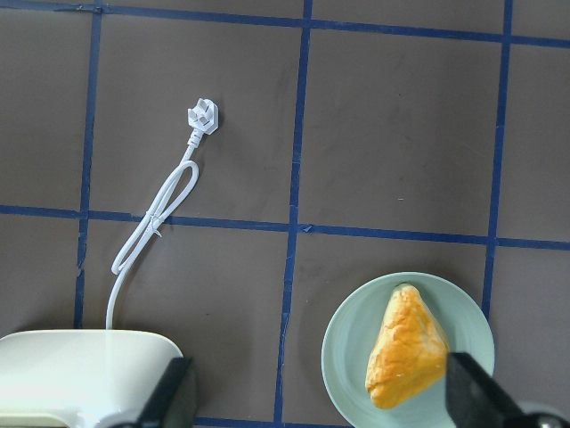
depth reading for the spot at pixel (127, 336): 466 millimeters
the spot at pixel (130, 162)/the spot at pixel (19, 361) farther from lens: the spot at pixel (130, 162)
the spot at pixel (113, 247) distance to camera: 490 millimeters
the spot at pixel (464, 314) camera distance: 479 millimeters
